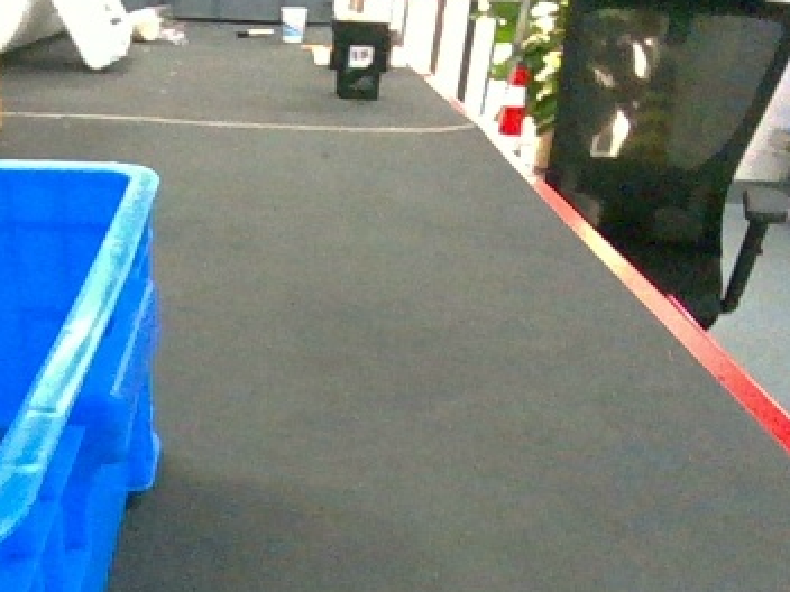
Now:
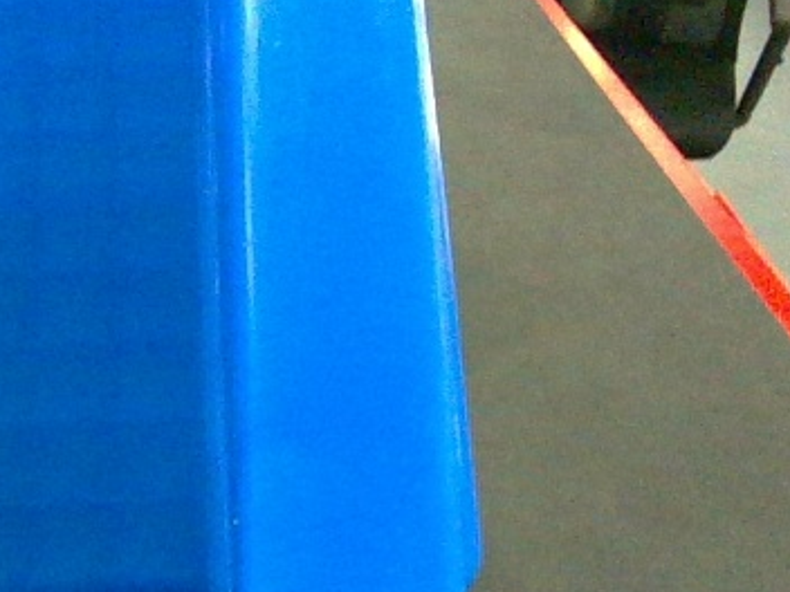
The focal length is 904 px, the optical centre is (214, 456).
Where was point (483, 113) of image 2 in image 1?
[457, 242]
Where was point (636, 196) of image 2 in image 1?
[595, 302]
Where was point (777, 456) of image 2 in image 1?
[719, 487]
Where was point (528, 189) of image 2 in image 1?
[494, 294]
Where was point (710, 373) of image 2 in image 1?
[656, 426]
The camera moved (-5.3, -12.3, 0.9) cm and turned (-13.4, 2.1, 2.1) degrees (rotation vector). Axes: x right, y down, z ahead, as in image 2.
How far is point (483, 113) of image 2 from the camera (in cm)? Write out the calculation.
Same point in image 1: (457, 242)
Lens distortion: small
With the camera's turn undone = (457, 242) rotated by (13.4, -2.1, -2.1) degrees = (429, -5)
Shift in y = -5 - 113 = -118 px
Pixels from centre = -5 - 456 = -461 px
Depth = (focal length * move down - pixels from centre * move ahead) / shift = (904 * (-12.3) - (-461) * 0.9) / (-118) = (-11119.2 - (-414.9)) / (-118) = -10704.3 / (-118) = 90.7 cm
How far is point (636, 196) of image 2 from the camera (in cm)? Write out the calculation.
Same point in image 1: (595, 302)
Lens distortion: small
With the camera's turn undone = (595, 302) rotated by (13.4, -2.1, -2.1) degrees = (572, 61)
Shift in y = 61 - 196 = -135 px
Pixels from centre = 61 - 456 = -395 px
Depth = (focal length * move down - pixels from centre * move ahead) / shift = (904 * (-12.3) - (-395) * 0.9) / (-135) = (-11119.2 - (-355.5)) / (-135) = -10763.7 / (-135) = 79.7 cm
